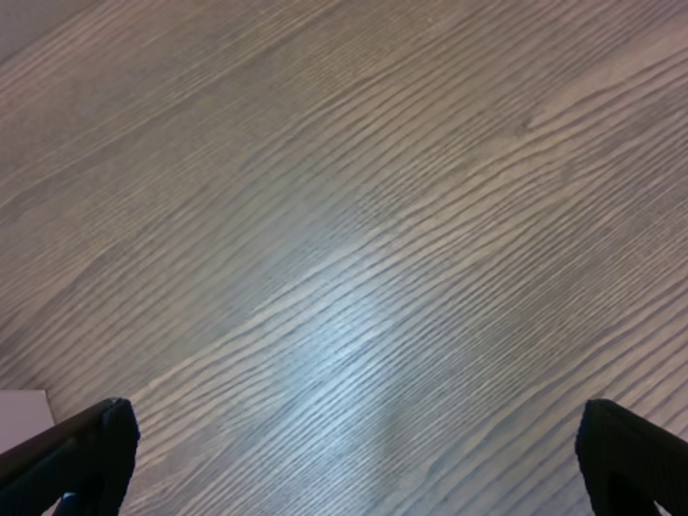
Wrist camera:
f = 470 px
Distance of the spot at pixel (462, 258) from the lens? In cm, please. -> I'd estimate 35.7 centimeters.
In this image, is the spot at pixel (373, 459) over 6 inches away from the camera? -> yes
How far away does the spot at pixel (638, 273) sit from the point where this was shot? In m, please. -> Somewhere near 0.337 meters.
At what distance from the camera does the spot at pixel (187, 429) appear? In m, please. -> Maybe 0.349 meters.
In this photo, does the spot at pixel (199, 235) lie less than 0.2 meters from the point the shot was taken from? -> no
